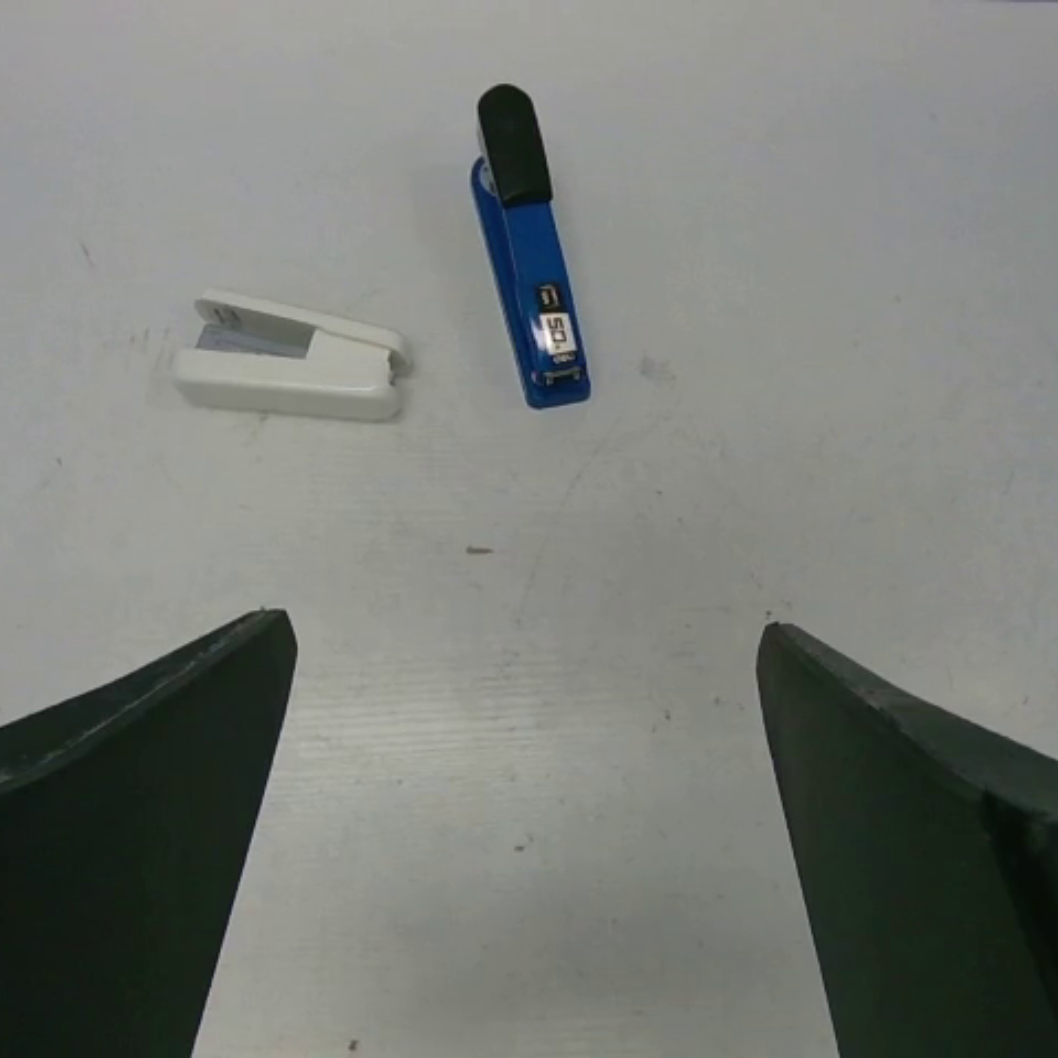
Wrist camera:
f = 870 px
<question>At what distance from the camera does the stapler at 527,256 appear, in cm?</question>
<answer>Roughly 40.2 cm</answer>
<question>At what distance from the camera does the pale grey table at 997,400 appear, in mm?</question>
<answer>Roughly 443 mm</answer>
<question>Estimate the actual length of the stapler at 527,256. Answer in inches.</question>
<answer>Roughly 6.0 in</answer>
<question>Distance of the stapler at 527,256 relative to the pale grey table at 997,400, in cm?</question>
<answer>Roughly 25.1 cm</answer>
